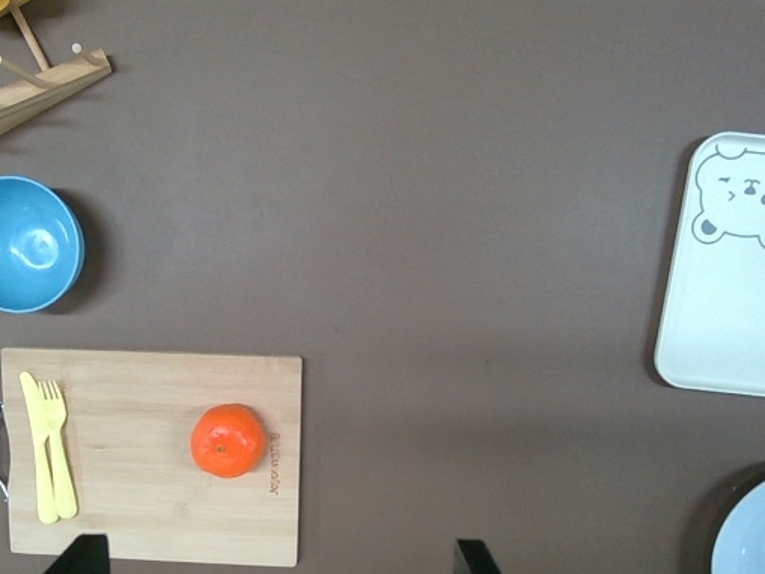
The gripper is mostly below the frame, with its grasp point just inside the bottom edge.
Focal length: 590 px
Q: If I'm looking through this camera, how far away is the orange at pixel 229,440? [cm]
A: 57.9 cm
Q: Looking at the image, does the orange at pixel 229,440 sit to the right of the end effector? True or false?
A: false
